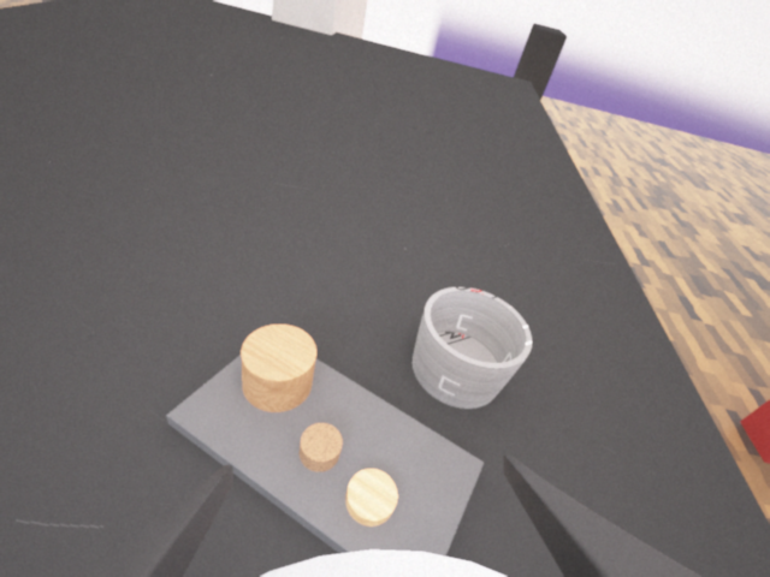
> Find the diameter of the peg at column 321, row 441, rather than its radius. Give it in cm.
2.3
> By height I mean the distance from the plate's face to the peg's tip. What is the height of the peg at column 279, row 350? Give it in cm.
3.1
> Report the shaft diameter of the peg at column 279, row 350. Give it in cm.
4.3
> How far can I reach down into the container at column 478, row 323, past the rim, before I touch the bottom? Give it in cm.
4.1
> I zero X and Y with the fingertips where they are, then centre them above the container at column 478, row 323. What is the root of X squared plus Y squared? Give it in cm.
15.4
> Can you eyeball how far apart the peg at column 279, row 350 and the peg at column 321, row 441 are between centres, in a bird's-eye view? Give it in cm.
5.4
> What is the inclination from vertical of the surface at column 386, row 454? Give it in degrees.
90
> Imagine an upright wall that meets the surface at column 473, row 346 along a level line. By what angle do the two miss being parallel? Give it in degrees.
88
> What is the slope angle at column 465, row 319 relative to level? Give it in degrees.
85
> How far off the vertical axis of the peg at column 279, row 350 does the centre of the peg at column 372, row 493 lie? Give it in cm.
9.1
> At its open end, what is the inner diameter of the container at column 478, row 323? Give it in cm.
6.7
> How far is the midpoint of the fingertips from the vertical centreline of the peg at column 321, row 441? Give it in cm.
5.3
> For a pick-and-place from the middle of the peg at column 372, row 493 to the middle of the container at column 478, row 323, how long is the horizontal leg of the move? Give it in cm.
12.3
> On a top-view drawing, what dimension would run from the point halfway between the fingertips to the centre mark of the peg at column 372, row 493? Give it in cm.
3.1
